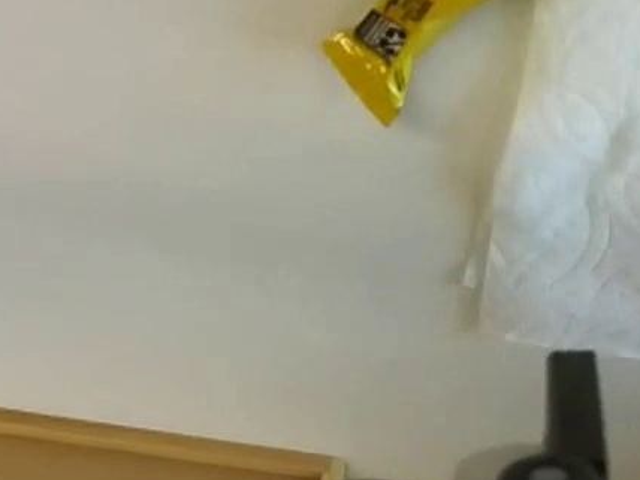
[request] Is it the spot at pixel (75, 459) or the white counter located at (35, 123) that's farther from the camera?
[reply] The spot at pixel (75, 459)
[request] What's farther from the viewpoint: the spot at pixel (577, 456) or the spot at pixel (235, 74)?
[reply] The spot at pixel (235, 74)
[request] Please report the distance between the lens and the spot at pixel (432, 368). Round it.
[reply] 36 cm
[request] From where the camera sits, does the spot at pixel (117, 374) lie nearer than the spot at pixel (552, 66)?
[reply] No
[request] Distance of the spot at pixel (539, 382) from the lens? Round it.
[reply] 36 cm
